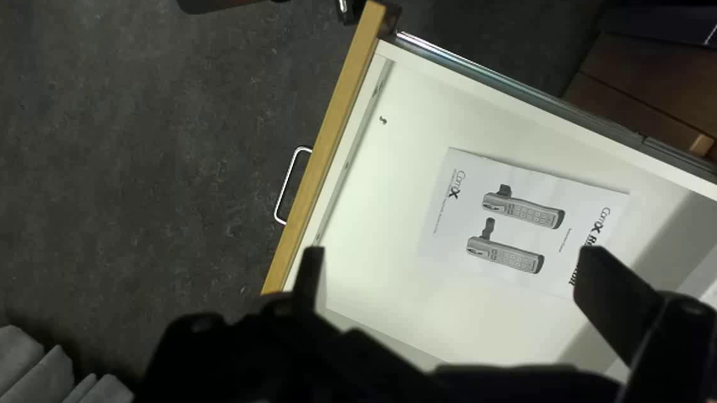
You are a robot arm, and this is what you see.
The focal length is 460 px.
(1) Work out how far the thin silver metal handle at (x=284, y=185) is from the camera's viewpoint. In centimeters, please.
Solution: 141.9 centimeters
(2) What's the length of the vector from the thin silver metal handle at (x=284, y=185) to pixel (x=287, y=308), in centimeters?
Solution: 132.3 centimeters
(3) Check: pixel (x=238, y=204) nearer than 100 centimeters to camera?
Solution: No
